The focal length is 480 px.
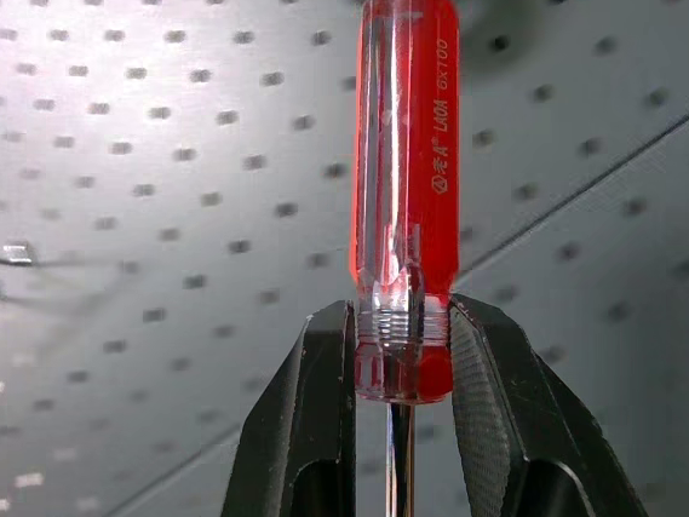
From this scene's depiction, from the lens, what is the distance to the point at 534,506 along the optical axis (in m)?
0.060

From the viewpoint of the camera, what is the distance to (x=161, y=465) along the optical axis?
0.220 metres

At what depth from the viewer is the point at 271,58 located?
0.215 m

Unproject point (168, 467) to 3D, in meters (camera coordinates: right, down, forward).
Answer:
(-0.081, 0.097, 0.218)

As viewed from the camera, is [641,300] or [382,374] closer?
[382,374]

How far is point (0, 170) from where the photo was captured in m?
0.262

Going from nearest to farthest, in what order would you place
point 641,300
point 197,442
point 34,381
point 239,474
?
1. point 239,474
2. point 641,300
3. point 197,442
4. point 34,381

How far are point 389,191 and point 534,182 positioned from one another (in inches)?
3.75

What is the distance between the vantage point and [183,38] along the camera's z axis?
0.231m

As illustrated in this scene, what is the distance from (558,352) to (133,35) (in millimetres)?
243

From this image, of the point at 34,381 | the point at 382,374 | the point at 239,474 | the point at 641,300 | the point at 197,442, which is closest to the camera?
the point at 239,474

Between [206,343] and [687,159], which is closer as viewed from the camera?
[687,159]

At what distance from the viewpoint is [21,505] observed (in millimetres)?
244

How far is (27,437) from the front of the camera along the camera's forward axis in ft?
0.809

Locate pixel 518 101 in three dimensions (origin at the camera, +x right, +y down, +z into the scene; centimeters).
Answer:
(6.6, -6.0, 18.1)

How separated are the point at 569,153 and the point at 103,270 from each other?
0.215 metres

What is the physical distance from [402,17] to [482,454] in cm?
9.4

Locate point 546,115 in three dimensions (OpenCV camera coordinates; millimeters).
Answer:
(76, -54, 178)

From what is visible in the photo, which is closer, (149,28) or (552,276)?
(552,276)

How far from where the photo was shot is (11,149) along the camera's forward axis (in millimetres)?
261

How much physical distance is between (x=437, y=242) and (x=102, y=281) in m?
0.193

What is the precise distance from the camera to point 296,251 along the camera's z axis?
0.205 metres

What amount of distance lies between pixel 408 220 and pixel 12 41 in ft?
0.910
